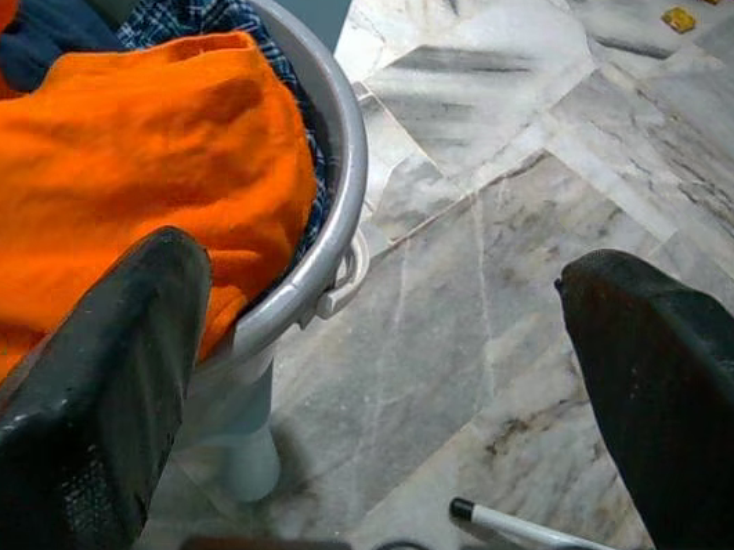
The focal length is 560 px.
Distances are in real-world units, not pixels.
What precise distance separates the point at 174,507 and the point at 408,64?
0.935m

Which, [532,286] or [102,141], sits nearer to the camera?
[102,141]

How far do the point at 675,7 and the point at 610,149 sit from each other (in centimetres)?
59.3

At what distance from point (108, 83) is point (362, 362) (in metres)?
0.650

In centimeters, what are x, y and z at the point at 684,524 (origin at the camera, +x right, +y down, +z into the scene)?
(4.0, 3.2, 7.4)

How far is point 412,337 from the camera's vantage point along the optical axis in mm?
883

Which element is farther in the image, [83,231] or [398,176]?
[398,176]

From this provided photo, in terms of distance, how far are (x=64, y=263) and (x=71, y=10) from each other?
19.5 cm

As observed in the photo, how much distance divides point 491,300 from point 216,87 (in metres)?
0.758

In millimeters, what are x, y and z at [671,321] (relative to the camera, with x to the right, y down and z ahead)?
(39, 6, 74)

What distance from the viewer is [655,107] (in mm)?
1255

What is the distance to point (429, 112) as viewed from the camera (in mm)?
1120

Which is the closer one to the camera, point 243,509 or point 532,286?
point 243,509

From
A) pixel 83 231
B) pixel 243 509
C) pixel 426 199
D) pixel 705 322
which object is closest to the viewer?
pixel 705 322

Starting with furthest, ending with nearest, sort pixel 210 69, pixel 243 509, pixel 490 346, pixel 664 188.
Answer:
pixel 664 188
pixel 490 346
pixel 243 509
pixel 210 69

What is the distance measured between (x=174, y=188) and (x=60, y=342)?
183 mm

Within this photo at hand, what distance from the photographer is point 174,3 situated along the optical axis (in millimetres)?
352

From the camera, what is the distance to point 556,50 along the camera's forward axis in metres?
1.287

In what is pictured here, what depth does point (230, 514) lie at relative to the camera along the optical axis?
28.16 inches

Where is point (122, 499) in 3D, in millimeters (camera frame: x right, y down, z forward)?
(-30, 27, 67)

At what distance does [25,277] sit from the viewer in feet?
0.645

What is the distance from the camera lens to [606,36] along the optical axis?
1.347 metres

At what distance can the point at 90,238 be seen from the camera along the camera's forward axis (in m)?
0.214
